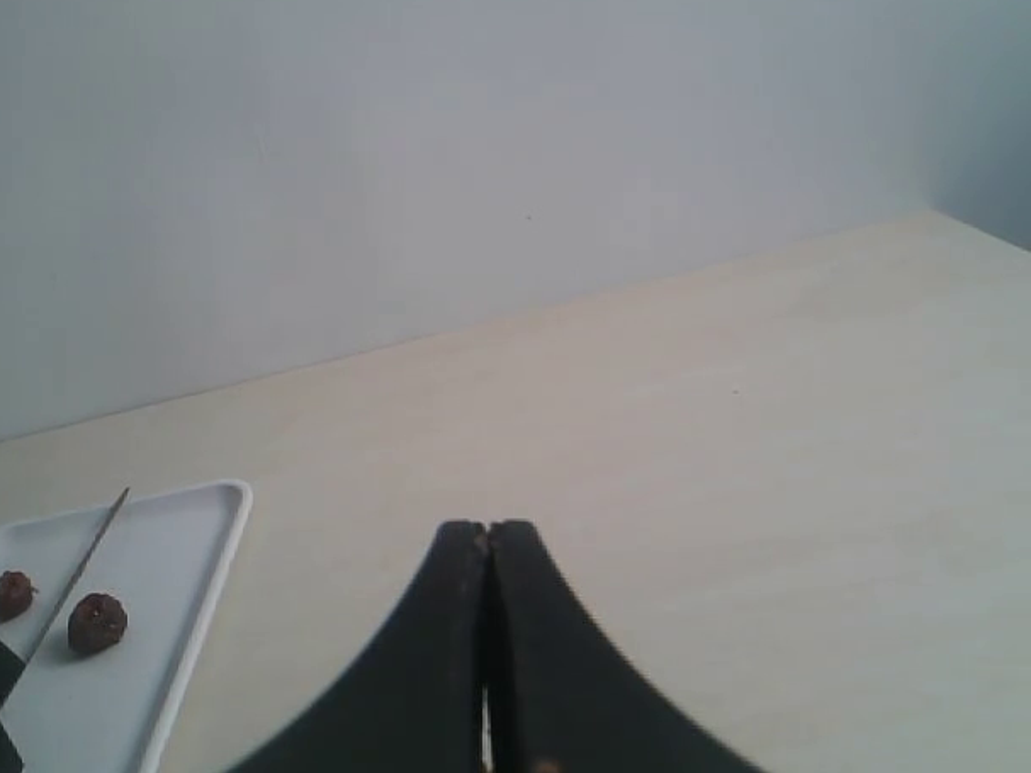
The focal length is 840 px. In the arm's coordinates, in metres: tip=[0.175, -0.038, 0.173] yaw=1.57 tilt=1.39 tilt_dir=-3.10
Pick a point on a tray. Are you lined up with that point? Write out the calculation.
Tray: at (201, 620)
Spot straight below the gripper: below the image
Error right in the image ≈ -0.190 m
Error up in the image ≈ 0.208 m
Image right, in the arm's axes = (cos(yaw), sin(yaw)) = (cos(1.57), sin(1.57)) = (0.001, 1.000)
Image up, in the arm's axes = (-sin(yaw), cos(yaw)) = (-1.000, 0.001)
Move = error right × image right + error up × image up = -0.190 × (0.001, 1.000) + 0.208 × (-1.000, 0.001) = (-0.208, -0.190) m
New position = tip + move = (0.175, -0.038) + (-0.208, -0.190) = (-0.033, -0.228) m
Distance to move = √((-0.208)² + (-0.190)²) = 0.282 m
Lined up (within 0.02 m)? 0.282 ≥ 0.02, so no
